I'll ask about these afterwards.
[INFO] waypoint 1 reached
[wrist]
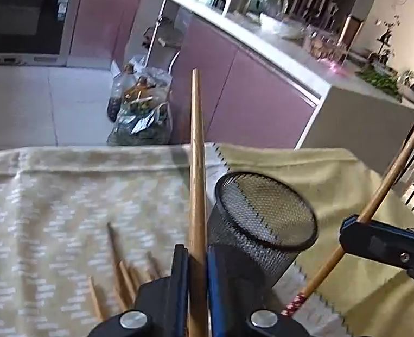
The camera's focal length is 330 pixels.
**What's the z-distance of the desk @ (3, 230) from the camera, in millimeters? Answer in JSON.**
{"answer_mm": 267}

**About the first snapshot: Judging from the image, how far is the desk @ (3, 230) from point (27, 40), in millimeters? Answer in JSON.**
{"answer_mm": 2401}

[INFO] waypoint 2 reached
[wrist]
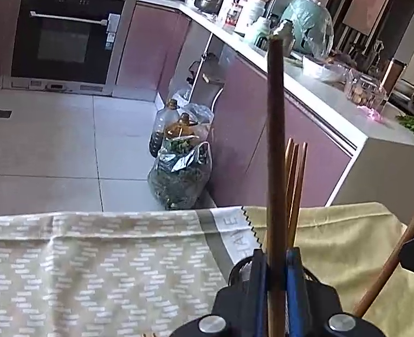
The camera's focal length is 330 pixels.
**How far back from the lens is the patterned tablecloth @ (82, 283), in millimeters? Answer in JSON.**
{"answer_mm": 331}

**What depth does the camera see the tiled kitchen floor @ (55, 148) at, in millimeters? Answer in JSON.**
{"answer_mm": 1833}

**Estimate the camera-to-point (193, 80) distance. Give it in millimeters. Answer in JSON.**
{"answer_mm": 2009}

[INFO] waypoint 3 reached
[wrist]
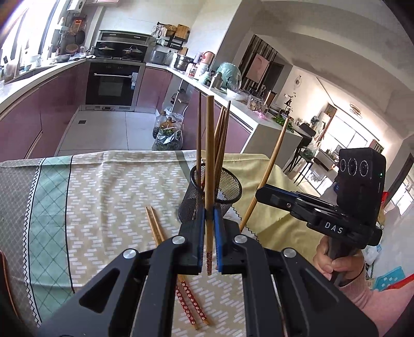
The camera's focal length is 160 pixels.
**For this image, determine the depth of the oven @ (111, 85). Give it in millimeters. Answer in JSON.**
{"answer_mm": 1829}

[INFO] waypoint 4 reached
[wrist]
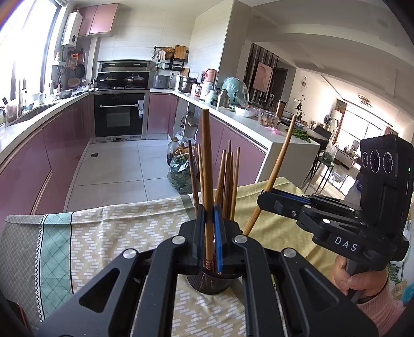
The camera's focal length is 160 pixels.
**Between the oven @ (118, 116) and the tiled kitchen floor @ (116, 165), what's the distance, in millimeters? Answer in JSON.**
{"answer_mm": 804}

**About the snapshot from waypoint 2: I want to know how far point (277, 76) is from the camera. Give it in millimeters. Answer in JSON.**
{"answer_mm": 110}

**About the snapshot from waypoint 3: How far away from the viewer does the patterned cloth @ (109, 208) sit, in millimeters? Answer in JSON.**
{"answer_mm": 249}

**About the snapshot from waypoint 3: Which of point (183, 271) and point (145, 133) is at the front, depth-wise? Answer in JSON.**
{"answer": "point (183, 271)"}

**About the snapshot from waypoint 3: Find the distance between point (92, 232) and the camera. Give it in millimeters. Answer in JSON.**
{"answer_mm": 197}

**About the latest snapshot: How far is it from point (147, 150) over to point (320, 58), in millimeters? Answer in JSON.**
{"answer_mm": 4021}

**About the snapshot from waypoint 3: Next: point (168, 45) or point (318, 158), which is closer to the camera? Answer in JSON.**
{"answer": "point (168, 45)"}

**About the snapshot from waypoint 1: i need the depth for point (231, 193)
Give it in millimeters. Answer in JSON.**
{"answer_mm": 287}

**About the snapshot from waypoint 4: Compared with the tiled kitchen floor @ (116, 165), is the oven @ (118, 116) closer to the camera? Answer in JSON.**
{"answer": false}

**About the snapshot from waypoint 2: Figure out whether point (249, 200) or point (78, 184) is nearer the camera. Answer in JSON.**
{"answer": "point (249, 200)"}

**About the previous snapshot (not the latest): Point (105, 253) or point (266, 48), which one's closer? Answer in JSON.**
{"answer": "point (105, 253)"}

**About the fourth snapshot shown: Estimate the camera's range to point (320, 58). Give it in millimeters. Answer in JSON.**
{"answer_mm": 2237}

